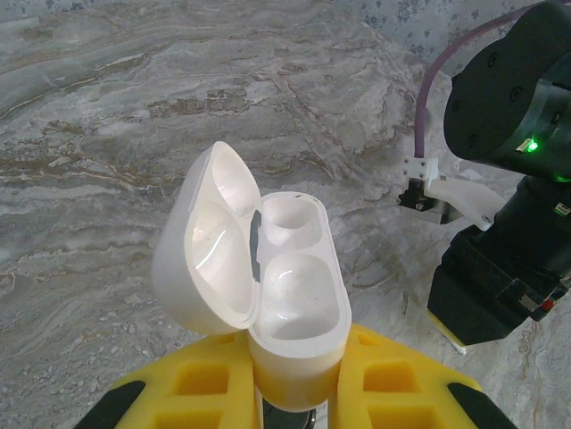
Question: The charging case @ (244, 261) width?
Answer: 1.7in

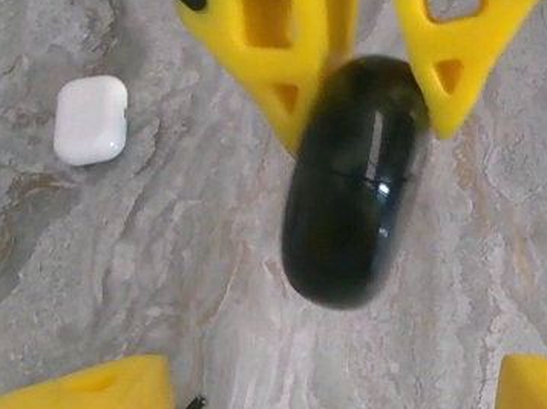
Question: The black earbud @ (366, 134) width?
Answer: 0.8in

